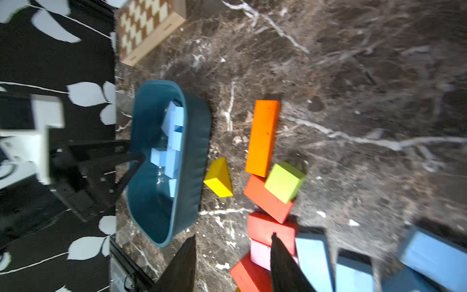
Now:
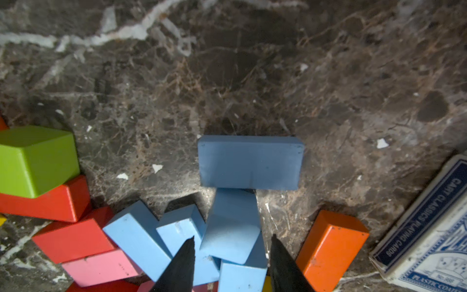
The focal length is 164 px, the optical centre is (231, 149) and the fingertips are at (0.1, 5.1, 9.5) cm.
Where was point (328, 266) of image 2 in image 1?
out of view
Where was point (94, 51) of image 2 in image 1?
[352, 144]
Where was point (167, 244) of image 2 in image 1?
[337, 281]
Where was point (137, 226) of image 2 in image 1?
[322, 253]
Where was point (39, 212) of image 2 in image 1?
[264, 206]
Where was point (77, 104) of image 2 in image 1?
[320, 163]
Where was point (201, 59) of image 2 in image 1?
[442, 178]
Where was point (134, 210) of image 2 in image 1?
[324, 241]
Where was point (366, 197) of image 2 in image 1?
out of view
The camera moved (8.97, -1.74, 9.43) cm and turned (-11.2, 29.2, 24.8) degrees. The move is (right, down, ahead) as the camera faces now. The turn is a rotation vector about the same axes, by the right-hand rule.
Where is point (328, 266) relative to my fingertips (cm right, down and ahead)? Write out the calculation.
Match in image 1: out of view, so can't triangulate
Depth by eye ≈ 12.0 cm
Right of the camera ≈ 7.2 cm
Down from the camera ≈ 8.0 cm
Offset = (right, down, depth) - fingertips = (7.2, 8.0, 12.0) - (0.1, 5.1, 9.5) = (7.1, 2.9, 2.5) cm
Would the fingertips close on that exact spot? no
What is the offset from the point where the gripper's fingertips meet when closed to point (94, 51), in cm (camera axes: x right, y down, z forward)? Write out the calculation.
Match in image 1: (352, 144)
Lens distortion: small
Corrected for the turn = (352, 144) rotated by (11.2, -29.2, -24.8) degrees = (239, 88)
Parallax in x = 239 - 94 = 145 px
Pixels from centre = 239 - 231 = 8 px
Depth = (focal length * move right - pixels from centre * move ahead) / parallax = (164 * 8.97 - 8 * 9.43) / 145 = (1471.08 - 75.44) / 145 = 1395.64 / 145 = 9.6 cm
Right of the camera ≈ -8.1 cm
Down from the camera ≈ -5.4 cm
Offset = (right, down, depth) - fingertips = (-8.1, -5.4, 9.6) - (0.1, 5.1, 9.5) = (-8.2, -10.5, 0.1) cm
Would the fingertips close on that exact spot? no
